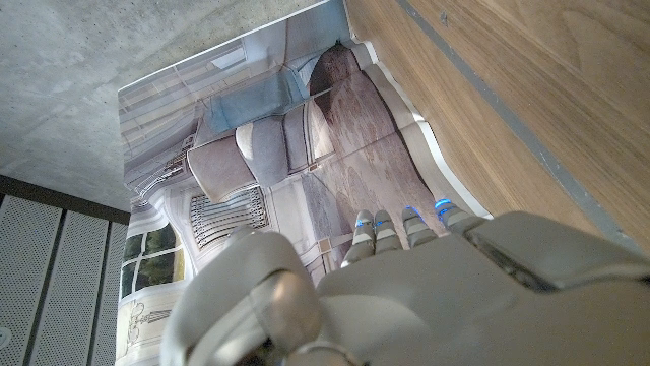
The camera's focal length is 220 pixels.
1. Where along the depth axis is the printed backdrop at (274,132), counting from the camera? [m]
About 0.566 m.
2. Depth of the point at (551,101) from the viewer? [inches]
About 7.6 in.
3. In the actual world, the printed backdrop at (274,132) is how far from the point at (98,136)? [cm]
About 93.8 cm.
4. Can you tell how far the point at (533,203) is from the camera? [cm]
About 26.3 cm.
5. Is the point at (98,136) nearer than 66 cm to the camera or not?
No.
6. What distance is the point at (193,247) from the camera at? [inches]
About 21.5 in.
